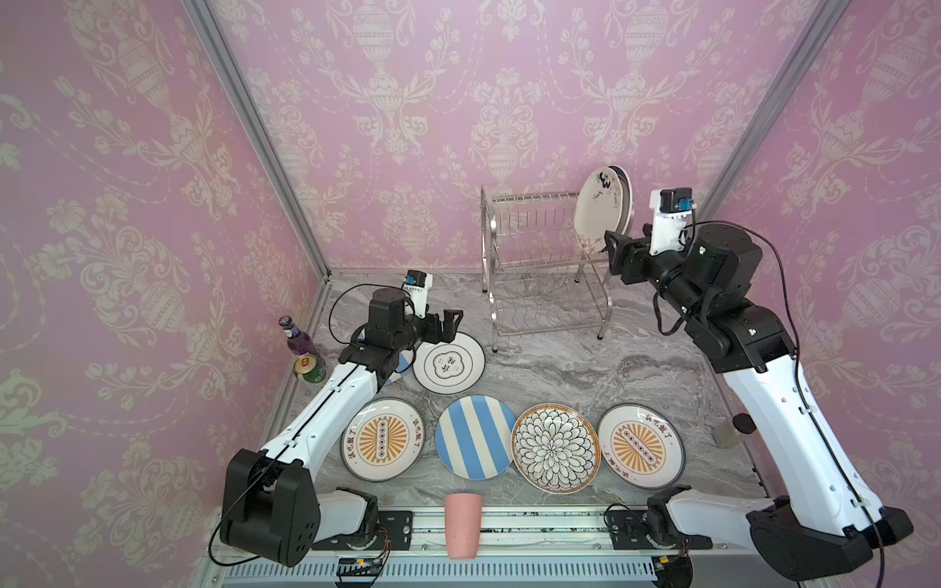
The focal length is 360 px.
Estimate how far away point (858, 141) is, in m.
0.669
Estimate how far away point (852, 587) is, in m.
0.673
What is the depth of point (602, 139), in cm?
92.3
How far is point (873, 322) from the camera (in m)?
0.642
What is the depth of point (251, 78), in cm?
82.0
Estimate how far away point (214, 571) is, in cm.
71.8
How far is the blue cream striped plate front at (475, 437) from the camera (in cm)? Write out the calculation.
Endpoints: (475, 395), (475, 479)
True size ≈ 19.7 cm
Size in the image = 479 - 395 = 84 px
Distance from the camera = focal length * true size / size in the image = 360 * 19.7 / 84 = 84.4 cm
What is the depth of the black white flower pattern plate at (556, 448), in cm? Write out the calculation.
Endpoints: (511, 448), (601, 448)
True size ≈ 20.5 cm
Size in the image = 601 - 511 = 90 px
Distance from the camera = focal length * true size / size in the image = 360 * 20.5 / 90 = 82.0 cm
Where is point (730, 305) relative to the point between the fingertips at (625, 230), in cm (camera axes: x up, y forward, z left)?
-12.9, -16.6, -6.6
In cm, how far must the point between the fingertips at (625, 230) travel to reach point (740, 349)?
28.4
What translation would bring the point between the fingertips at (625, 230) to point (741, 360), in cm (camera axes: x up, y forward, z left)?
-19.2, -21.4, -4.6
